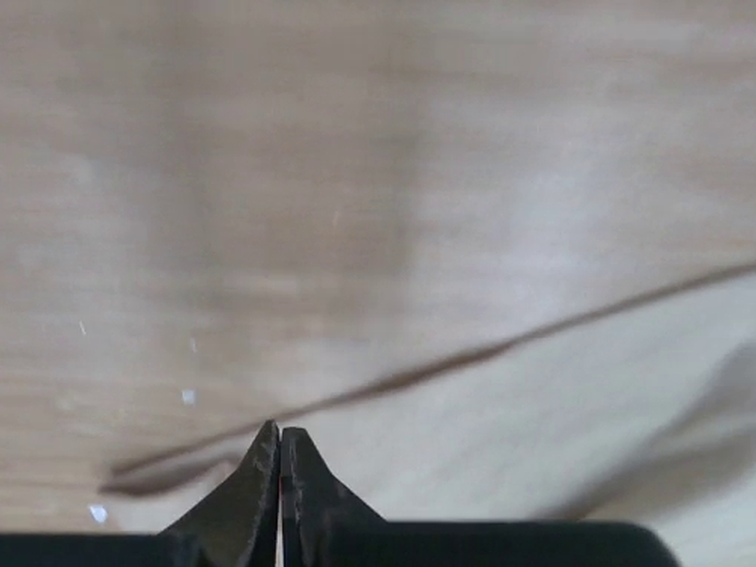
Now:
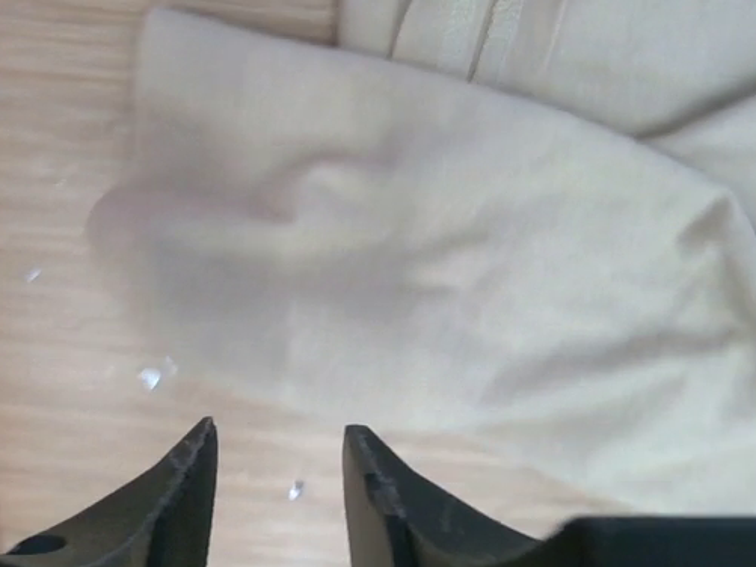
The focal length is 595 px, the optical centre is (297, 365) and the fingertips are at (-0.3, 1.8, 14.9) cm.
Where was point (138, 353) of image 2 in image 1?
[80, 489]
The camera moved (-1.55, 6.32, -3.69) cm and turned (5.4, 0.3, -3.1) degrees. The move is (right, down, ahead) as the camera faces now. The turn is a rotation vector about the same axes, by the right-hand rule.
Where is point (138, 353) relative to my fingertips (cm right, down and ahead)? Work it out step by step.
Same point in image 1: (80, 489)
Lens distortion: small
Without the rotation = (80, 489) rotated by (-5.4, -0.3, 3.1) degrees = (63, 537)
Shift in y = 537 - 353 = 184 px
Pixels from centre = 537 - 365 = 172 px
Depth = (focal length · move down - pixels from centre · move ahead) / shift = (595 · 6.32 - 172 · (-3.69)) / 184 = (3760.4 - (-634.68)) / 184 = 4395.08 / 184 = 23.9 cm
Right of the camera = (x - centre x) · depth / focal length = (138 - 297) · 23.9 / 595 = -6.4 cm
Down from the camera = (y - centre y) · depth / focal length = (353 - 365) · 23.9 / 595 = -0.5 cm
Offset = (right, down, depth) - fingertips = (-6.4, -0.5, 23.9) - (-0.3, 1.8, 14.9) = (-6.1, -2.3, 9.0) cm
Between the fingers? no
